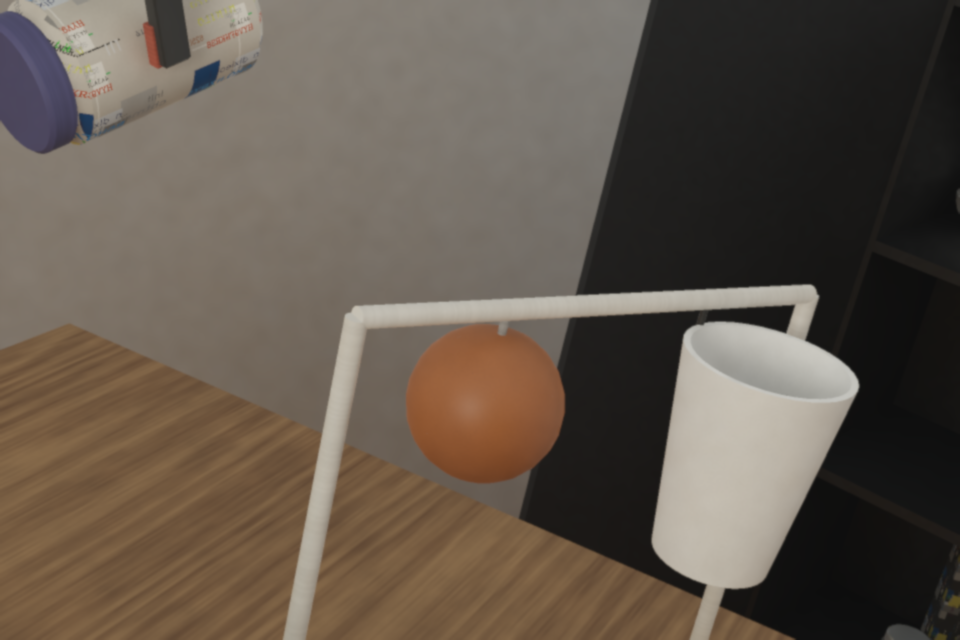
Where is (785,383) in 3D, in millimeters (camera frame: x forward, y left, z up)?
(676, -140, -29)

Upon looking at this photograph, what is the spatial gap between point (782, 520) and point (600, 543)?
1266 millimetres

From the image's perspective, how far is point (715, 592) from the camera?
754 mm

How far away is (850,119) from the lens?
176.6 cm

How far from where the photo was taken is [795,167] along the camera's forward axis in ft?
5.78

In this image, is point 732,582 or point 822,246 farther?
point 822,246

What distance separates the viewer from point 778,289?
0.68 metres

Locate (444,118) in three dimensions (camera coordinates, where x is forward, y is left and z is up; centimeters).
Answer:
(260.6, 6.3, 35.5)

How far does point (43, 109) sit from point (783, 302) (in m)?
0.35

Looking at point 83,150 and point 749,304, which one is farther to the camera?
point 83,150

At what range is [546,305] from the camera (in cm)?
60.3

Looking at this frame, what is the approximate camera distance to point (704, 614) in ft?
2.50

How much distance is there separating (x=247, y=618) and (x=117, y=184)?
5.838ft

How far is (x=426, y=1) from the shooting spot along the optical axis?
2518mm

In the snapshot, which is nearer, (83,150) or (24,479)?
(24,479)

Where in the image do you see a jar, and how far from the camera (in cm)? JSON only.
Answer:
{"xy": [107, 66], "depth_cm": 66.3}

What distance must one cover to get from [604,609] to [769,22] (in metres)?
0.86

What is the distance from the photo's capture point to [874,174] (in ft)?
5.98
